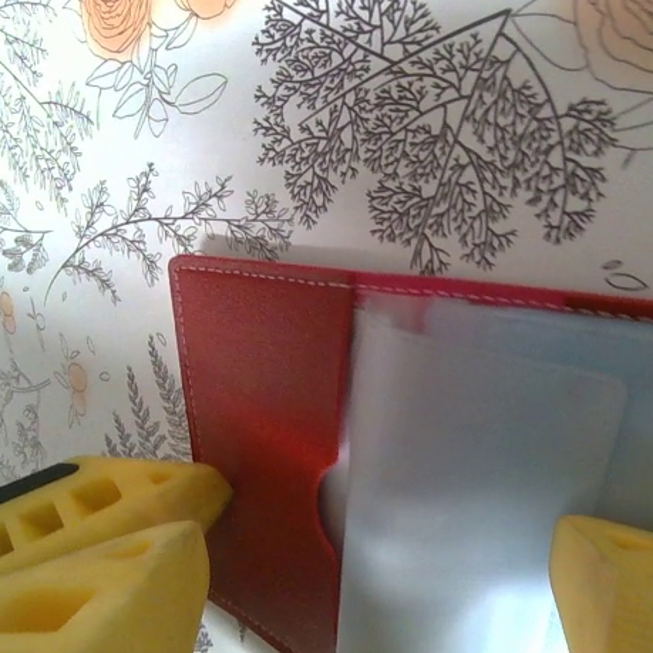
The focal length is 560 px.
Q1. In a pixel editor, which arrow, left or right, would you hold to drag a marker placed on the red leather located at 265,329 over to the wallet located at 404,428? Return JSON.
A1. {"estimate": "right"}

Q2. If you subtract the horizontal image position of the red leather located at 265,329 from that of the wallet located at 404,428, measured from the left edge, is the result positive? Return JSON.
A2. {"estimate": "yes"}

